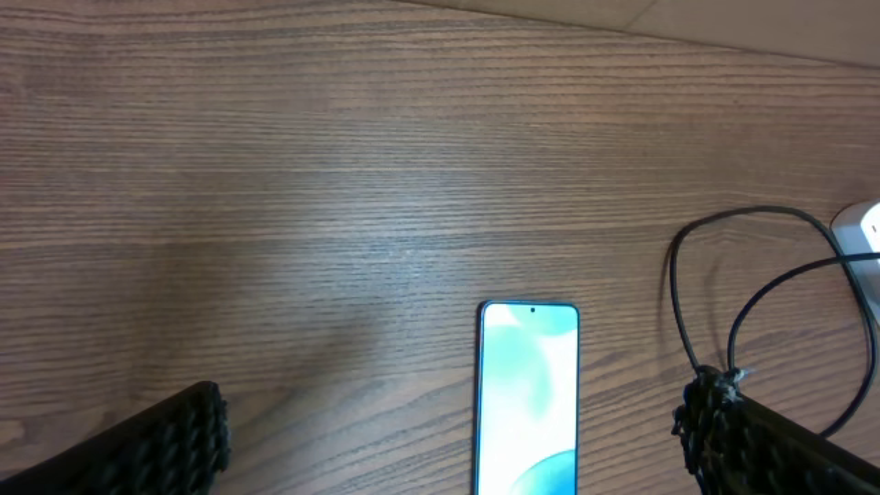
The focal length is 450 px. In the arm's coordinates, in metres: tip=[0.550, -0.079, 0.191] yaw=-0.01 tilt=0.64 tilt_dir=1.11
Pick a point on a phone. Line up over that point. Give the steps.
Phone: pixel (530, 330)
Where the gripper would land: (342, 333)
Gap right in the picture ≈ 0.126 m
Gap up in the picture ≈ 0.000 m
Picture right, in the arm's axes = (cos(yaw), sin(yaw)) = (cos(-0.01), sin(-0.01)) = (1.000, -0.010)
Picture up, in the arm's axes = (-sin(yaw), cos(yaw)) = (0.010, 1.000)
Move = gap right × picture right + gap up × picture up = 0.126 × (1.000, -0.010) + 0.000 × (0.010, 1.000) = (0.126, -0.001) m
Goal = tip + move = (0.550, -0.079) + (0.126, -0.001) = (0.676, -0.080) m
Distance to move = √(0.126² + (-0.001)²) = 0.126 m
Already lined up (within 0.02 m)? 0.126 ≥ 0.02, so no
